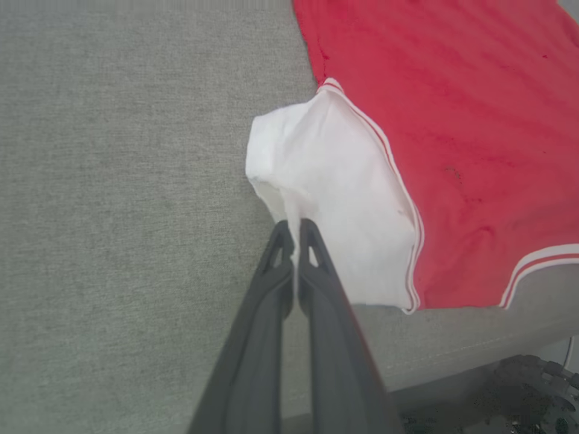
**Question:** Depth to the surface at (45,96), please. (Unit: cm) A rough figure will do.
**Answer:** 18cm

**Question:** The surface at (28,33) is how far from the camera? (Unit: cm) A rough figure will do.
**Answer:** 19cm

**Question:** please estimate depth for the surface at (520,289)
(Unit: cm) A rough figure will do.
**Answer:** 21cm

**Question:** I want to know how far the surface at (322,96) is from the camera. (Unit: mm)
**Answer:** 198mm

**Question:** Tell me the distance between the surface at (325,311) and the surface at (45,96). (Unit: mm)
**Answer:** 215mm

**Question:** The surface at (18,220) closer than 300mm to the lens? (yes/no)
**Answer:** yes

